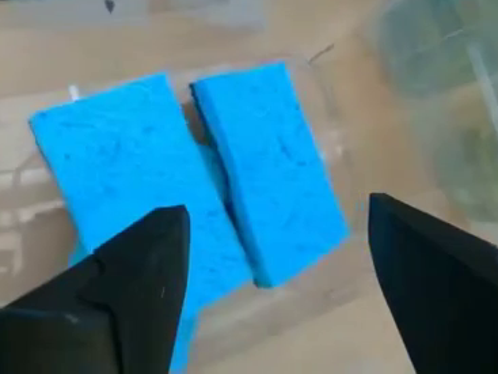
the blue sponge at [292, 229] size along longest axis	10.1 centimetres
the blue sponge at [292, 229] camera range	21.5 centimetres
